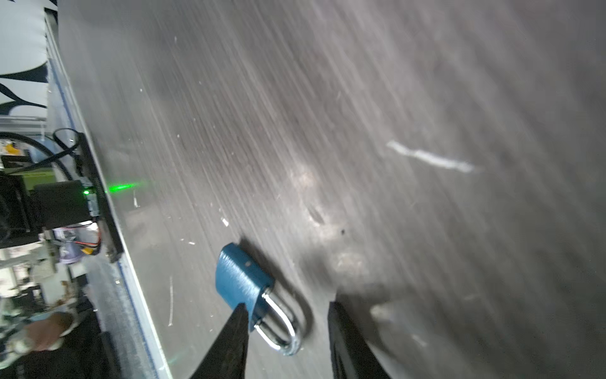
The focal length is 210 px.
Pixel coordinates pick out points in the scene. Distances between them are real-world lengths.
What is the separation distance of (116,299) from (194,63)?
1.504 ft

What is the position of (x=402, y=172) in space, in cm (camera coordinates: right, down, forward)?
(3.7, -0.6, 7.0)

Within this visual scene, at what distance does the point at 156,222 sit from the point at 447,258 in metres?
0.236

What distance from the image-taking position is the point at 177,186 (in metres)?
0.172

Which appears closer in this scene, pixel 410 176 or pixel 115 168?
pixel 410 176

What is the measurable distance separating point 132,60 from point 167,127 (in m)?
0.073

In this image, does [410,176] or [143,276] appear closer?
[410,176]

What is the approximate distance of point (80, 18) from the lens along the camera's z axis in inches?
9.84

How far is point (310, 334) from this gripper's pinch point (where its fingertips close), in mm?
27

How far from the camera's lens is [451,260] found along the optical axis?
0.066 metres

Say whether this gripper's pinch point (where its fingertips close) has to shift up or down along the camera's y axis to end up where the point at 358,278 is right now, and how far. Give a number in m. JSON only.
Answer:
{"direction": "up", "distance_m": 0.017}

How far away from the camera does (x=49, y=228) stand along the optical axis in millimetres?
295

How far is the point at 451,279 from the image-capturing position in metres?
0.067

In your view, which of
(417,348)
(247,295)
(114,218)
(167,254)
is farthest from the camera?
(114,218)

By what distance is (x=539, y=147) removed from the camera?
5.1 centimetres

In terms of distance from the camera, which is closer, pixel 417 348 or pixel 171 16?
pixel 417 348

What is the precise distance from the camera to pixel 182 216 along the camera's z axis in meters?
0.176

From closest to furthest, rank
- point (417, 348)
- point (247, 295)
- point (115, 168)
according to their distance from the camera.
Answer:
1. point (417, 348)
2. point (247, 295)
3. point (115, 168)

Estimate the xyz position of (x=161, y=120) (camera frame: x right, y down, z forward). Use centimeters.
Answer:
(-10.1, -5.3, 16.9)

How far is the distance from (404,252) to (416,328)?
27 millimetres

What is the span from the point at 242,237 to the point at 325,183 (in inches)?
2.64

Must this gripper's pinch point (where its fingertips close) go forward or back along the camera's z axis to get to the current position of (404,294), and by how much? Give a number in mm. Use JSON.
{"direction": "back", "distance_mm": 17}

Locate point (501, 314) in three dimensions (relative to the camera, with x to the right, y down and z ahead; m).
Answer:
(0.061, 0.033, 0.061)

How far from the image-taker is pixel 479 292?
0.208ft

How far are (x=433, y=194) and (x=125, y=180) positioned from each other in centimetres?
30.1

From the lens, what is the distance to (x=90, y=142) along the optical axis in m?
0.325

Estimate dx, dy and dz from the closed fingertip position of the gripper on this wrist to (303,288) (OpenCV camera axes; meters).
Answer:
(0.008, -0.005, 0.013)
